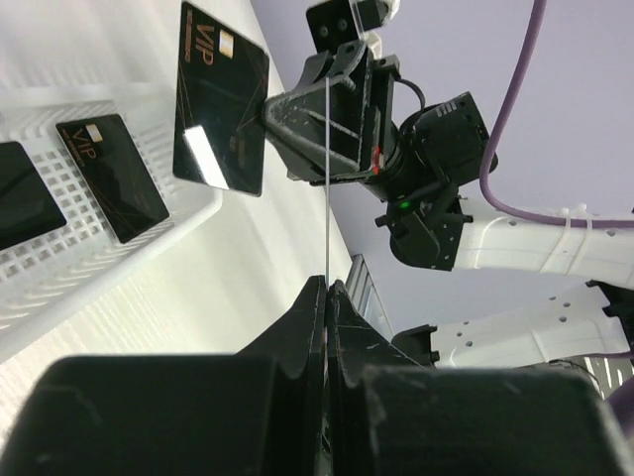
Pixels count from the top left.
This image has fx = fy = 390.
Sorting detections by x ascending, would the dark credit card at 100,144 come after or before an object sitting exactly at the image centre?
Answer:
Before
To back away from the thin black rectangular card at 32,213, should the gripper move toward the right or left side of the image?
Answer:
Right
Suppose a robot must pull the dark credit card at 100,144, not push it, so it lines up with the image centre. Which side of the dark credit card at 100,144 should the gripper hold, left or right?
Answer:
Right
